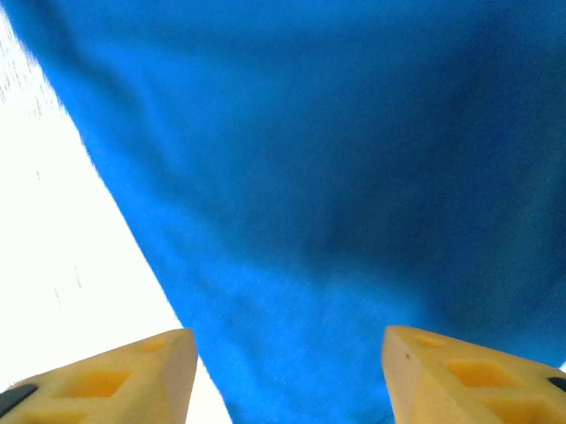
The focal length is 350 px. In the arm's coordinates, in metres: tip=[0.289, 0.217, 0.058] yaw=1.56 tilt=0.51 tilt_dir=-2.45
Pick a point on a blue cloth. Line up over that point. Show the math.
Blue cloth: at (332, 171)
Spot straight below the gripper: (326, 296)
Offset right in the picture ≈ 0.003 m
Offset up in the picture ≈ 0.048 m
Picture right, in the arm's axes = (cos(yaw), sin(yaw)) = (cos(1.56), sin(1.56)) = (0.011, 1.000)
Picture up, in the arm's axes = (-sin(yaw), cos(yaw)) = (-1.000, 0.011)
Move = offset right × picture right + offset up × picture up = 0.003 × (0.011, 1.000) + 0.048 × (-1.000, 0.011) = (-0.048, 0.004) m
New position = tip + move = (0.289, 0.217) + (-0.048, 0.004) = (0.241, 0.221) m
Distance to move = √((-0.048)² + 0.004²) = 0.048 m
Lined up before moving (within 0.02 m)? 0.048 ≥ 0.02, so no
